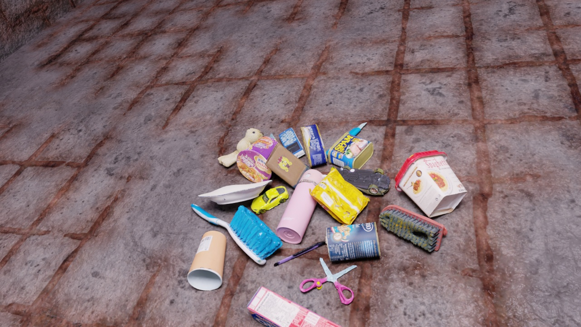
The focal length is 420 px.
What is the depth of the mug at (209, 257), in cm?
96.6
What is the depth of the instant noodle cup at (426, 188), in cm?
95.4
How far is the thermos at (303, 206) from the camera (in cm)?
102.5
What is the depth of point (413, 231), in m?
0.89
